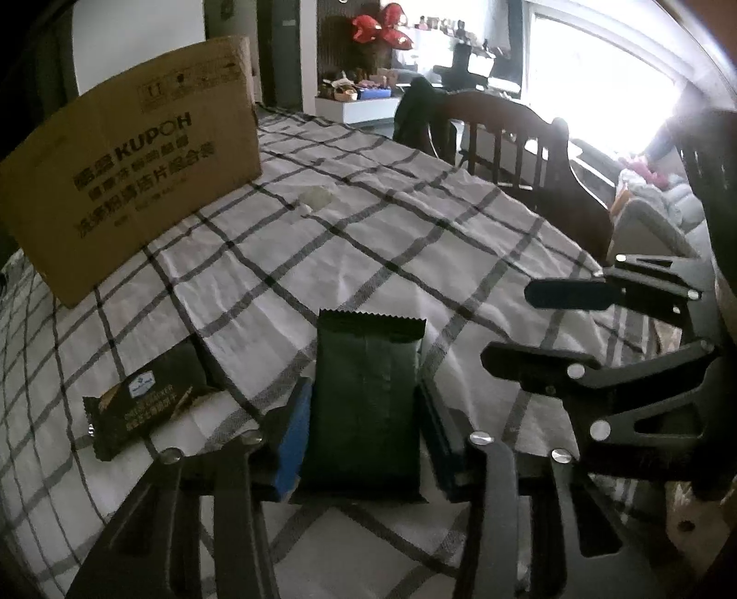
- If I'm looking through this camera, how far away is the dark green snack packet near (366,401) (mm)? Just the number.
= 113
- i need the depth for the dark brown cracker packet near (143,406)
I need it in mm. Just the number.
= 105
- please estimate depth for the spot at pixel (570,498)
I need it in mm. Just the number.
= 46
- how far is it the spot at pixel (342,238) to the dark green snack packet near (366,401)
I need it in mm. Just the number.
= 119
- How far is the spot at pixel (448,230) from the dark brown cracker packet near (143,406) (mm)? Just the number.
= 223
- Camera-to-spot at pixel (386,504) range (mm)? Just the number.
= 96
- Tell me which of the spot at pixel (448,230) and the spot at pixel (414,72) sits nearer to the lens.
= spot at pixel (448,230)
